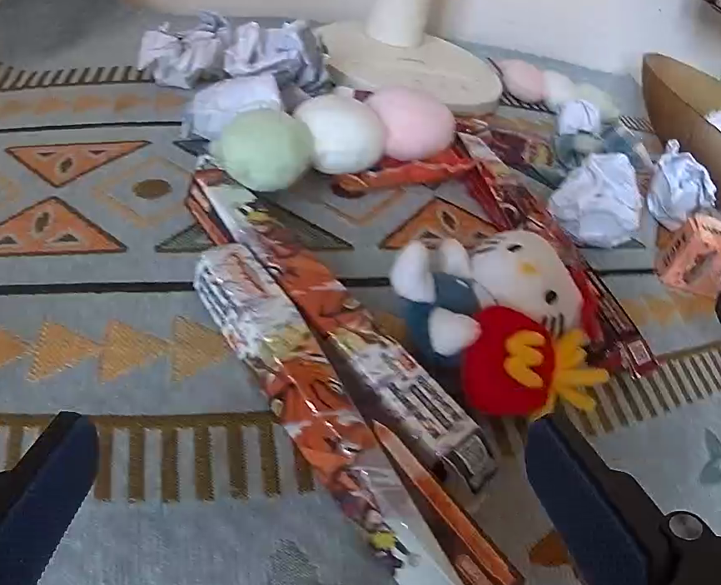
Query: In this image, which is closer: the spot at pixel (3, 81) or the spot at pixel (163, 190)?
Result: the spot at pixel (163, 190)
Query: What's the depth of the spot at pixel (627, 36) in this frame?
Result: about 499 mm
Query: In this image, is the spot at pixel (718, 468) over 300 mm away from the camera?
Result: nope
Query: Guess how far the spot at pixel (101, 205) is from the lens.
Result: about 215 mm
Query: What's the depth of the spot at pixel (589, 251) in this frame?
Result: about 275 mm
